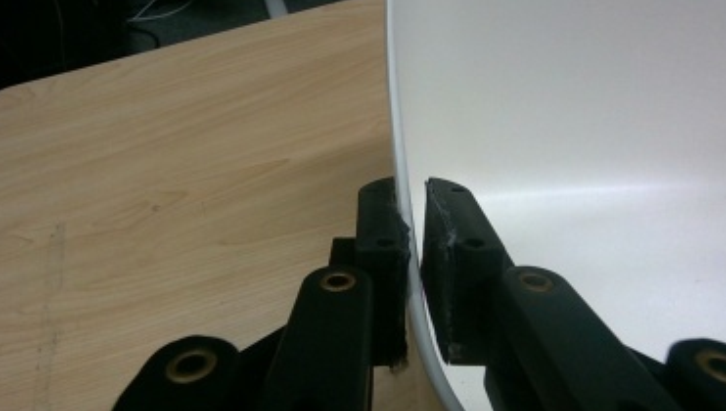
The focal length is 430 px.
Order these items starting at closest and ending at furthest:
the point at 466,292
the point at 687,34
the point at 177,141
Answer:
1. the point at 466,292
2. the point at 687,34
3. the point at 177,141

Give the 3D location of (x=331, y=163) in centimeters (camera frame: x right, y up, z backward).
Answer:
(-2.1, 2.9, -29.5)

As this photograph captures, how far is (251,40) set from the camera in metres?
0.402

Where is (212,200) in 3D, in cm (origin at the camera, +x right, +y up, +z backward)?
(-10.0, 0.3, -28.4)

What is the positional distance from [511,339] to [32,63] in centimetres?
144.4

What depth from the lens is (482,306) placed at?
0.258 ft

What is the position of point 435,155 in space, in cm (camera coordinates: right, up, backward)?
(3.6, 2.5, -20.9)

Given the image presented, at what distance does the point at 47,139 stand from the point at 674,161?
17.30 inches

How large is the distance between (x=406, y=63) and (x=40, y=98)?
360mm

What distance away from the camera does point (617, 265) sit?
0.213 m

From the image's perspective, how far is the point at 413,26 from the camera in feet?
0.595

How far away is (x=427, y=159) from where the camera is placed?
0.679 feet

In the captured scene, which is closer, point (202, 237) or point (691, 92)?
point (691, 92)

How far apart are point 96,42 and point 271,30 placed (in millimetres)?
1179

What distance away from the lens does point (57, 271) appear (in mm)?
261

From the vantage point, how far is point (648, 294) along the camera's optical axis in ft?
0.668

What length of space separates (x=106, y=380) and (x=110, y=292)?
0.170 ft

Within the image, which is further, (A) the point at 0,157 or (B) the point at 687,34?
(A) the point at 0,157

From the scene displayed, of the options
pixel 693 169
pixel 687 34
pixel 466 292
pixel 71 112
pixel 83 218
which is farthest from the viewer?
pixel 71 112

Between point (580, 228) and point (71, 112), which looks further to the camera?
point (71, 112)

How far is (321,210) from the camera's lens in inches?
10.63

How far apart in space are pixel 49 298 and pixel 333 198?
0.575 feet

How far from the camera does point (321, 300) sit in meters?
0.068
